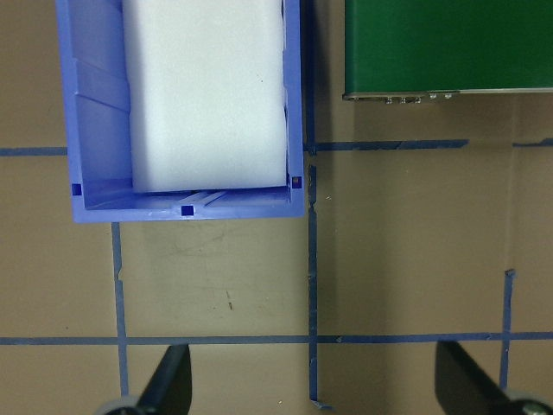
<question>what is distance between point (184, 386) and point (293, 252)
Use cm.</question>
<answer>36.2cm or so.</answer>
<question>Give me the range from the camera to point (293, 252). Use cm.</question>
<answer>Roughly 49.1cm.</answer>
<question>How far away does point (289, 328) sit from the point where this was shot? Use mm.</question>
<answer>Estimated at 503mm.</answer>
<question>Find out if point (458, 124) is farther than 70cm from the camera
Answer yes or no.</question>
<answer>no</answer>
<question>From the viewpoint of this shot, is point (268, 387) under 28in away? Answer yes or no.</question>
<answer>yes</answer>
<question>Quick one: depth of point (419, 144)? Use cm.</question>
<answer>The depth is 47.1cm.</answer>
